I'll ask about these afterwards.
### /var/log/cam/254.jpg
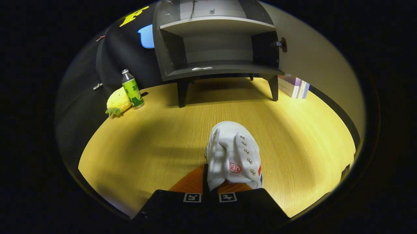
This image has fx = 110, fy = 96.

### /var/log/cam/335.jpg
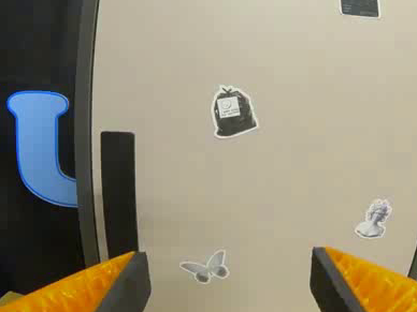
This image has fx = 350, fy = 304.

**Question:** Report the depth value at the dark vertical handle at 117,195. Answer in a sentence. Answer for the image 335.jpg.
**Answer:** The depth is 0.316 m.

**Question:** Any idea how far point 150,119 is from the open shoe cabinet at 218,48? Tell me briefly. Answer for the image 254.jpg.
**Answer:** Straight line: 0.473 m.

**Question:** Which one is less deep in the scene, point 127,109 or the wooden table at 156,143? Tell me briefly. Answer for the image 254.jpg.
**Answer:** Closer: the wooden table at 156,143

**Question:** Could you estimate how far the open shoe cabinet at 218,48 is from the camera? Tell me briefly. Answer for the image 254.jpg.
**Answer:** Depth: 0.403 m.

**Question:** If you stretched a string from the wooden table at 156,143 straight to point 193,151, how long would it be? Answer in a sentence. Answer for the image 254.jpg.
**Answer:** It comes to 0.098 m.

